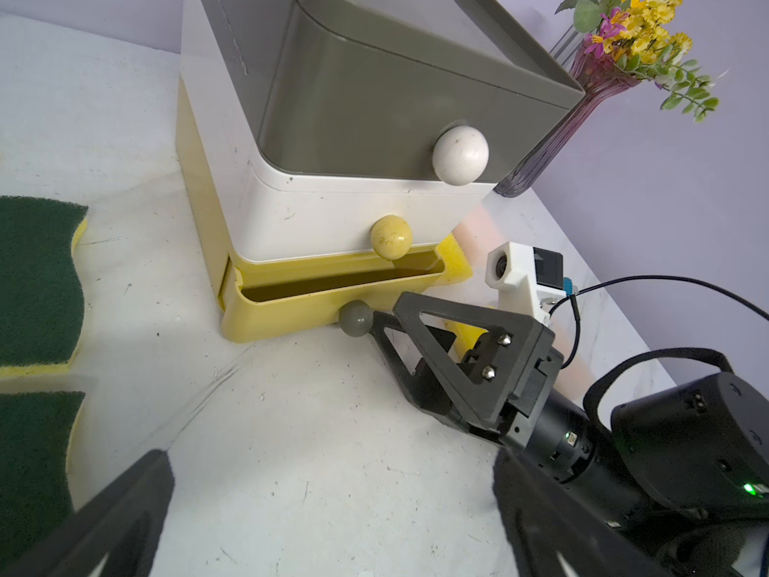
the yellow drawer at pixel <316, 303> horizontal side vs hand - left
gripper approach offset of the yellow drawer at pixel <316, 303> - 0.158 m
